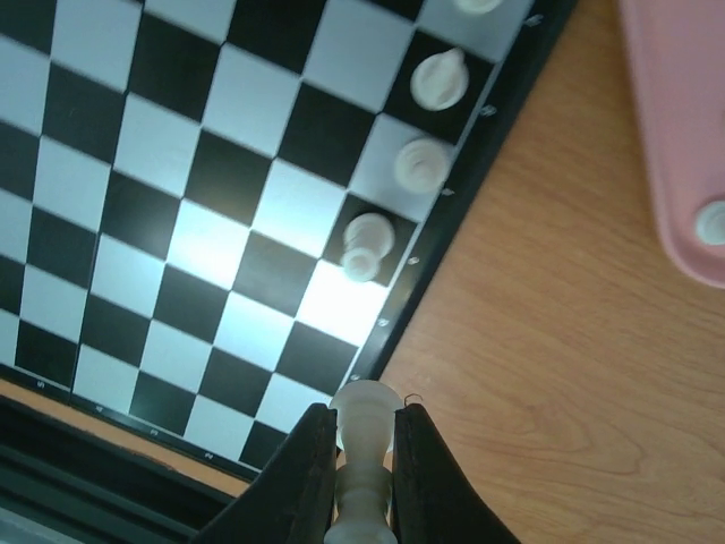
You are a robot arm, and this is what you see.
<question>More than 4.7 in between the camera and the point at [121, 474]?</question>
<answer>Yes</answer>
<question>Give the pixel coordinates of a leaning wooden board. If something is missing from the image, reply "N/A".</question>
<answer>N/A</answer>
<question>Find the board and give the pixel. If something is missing from the image, reply "N/A".</question>
<answer>[147, 147]</answer>
<question>Please tell me the depth of the point at [375, 240] as seen from the camera. Report lengths in inches.</question>
<answer>6.9 in</answer>
